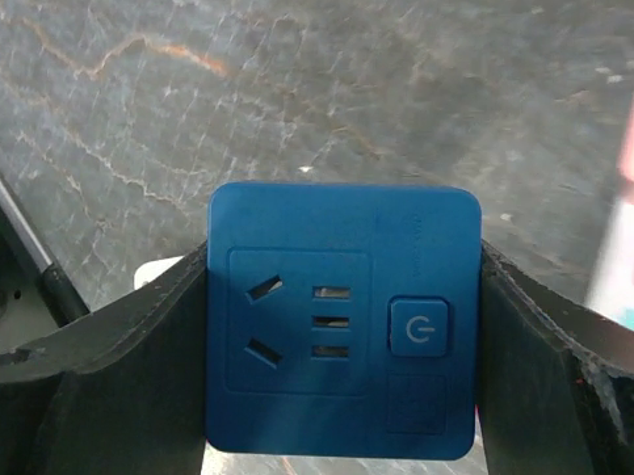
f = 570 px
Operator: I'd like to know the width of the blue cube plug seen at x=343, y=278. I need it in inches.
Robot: 2.3 inches, roughly.
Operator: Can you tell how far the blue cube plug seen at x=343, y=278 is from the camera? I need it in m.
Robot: The camera is 0.120 meters from the blue cube plug seen at x=343, y=278.
